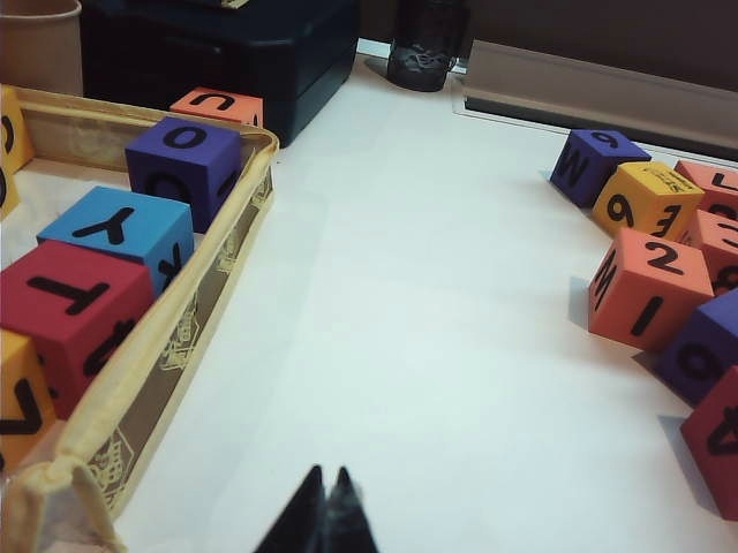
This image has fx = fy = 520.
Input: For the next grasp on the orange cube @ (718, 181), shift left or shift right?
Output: right
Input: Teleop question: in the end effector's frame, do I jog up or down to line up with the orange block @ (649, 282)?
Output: down
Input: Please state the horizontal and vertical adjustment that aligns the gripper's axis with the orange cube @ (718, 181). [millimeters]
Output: 277 millimeters right, then 57 millimeters down
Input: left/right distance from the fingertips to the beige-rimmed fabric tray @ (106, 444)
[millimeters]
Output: 86 millimeters left
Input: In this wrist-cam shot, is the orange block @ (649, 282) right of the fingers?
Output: yep
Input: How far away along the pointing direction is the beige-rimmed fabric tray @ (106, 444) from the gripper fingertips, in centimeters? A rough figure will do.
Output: ~7 centimeters
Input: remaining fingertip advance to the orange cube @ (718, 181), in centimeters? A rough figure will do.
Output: ~34 centimeters
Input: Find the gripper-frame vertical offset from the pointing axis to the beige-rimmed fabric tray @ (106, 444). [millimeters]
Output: 60 millimeters down
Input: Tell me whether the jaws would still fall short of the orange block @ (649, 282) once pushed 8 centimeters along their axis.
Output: yep
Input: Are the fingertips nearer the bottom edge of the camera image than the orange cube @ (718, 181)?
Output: yep
